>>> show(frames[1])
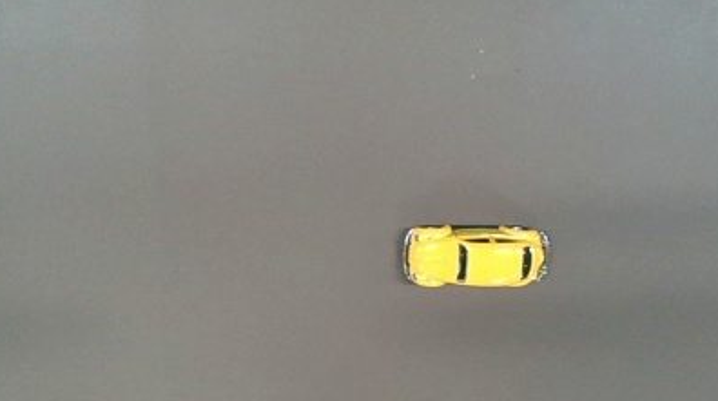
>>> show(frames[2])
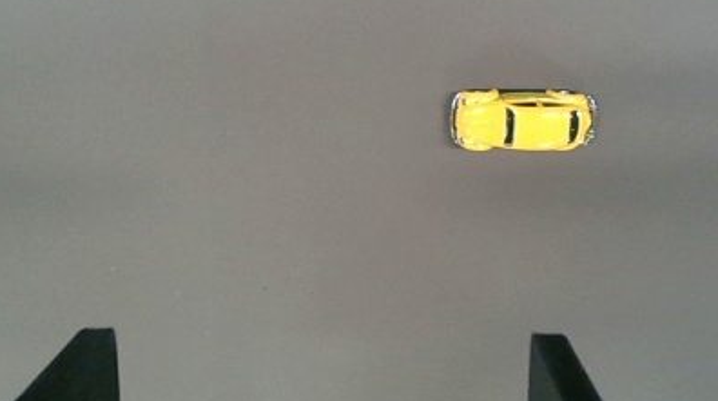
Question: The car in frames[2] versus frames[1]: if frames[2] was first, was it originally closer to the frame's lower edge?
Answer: no

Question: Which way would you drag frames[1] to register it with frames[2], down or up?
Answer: up

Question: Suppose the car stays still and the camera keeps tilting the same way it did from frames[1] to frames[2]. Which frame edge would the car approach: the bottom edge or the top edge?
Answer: the top edge

